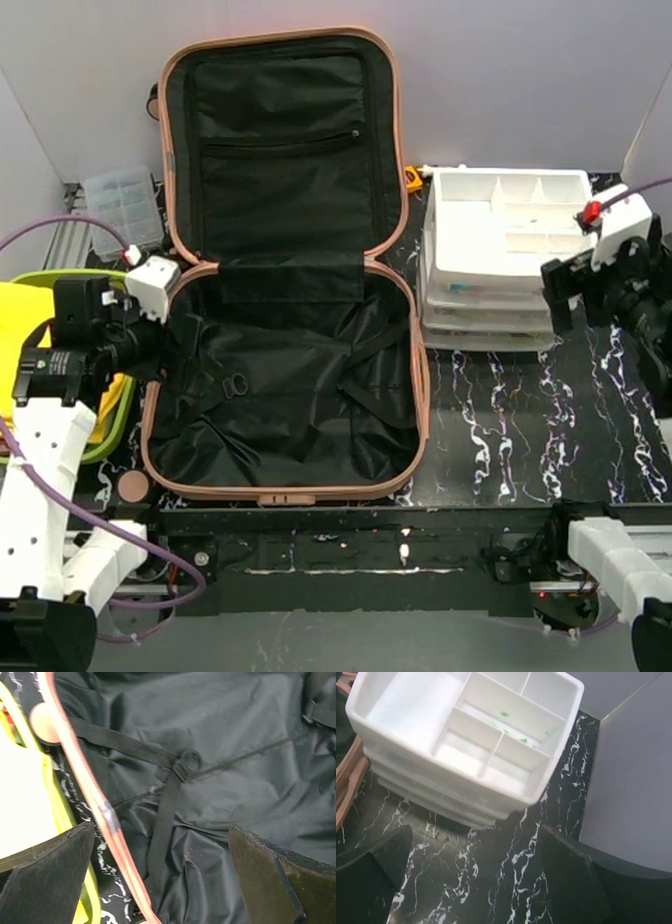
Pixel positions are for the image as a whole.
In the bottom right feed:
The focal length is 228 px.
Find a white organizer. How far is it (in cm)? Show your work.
Pixel: (464, 740)
Endpoints: (363, 748), (563, 748)
Apparent size = 563 − 363 = 200 px
Actual size ≈ 26.0 cm
Depth = focal length × actual size / apparent size = 228 × 26.0 / 200 = 29.6 cm
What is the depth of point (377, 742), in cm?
26.4
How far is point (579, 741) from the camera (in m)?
0.611
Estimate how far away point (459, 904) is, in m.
0.430
